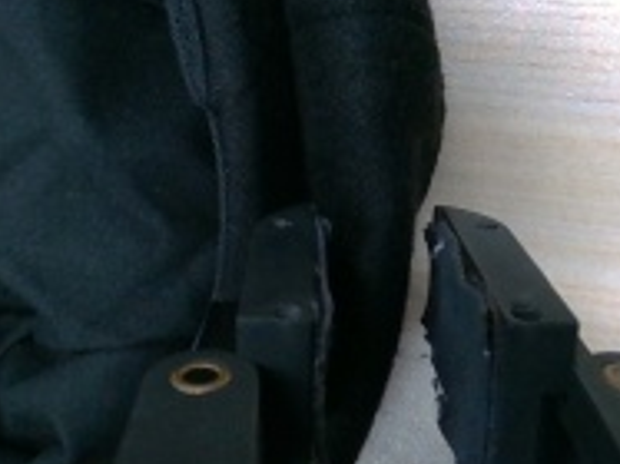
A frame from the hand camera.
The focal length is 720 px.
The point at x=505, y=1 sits 0.133 meters from the camera.
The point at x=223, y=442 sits 0.062 meters from the camera.
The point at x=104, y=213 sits 0.096 meters from the camera.
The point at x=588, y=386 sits 0.070 meters from the camera.
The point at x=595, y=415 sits 0.066 meters from the camera.
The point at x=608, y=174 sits 0.132 meters from the camera.
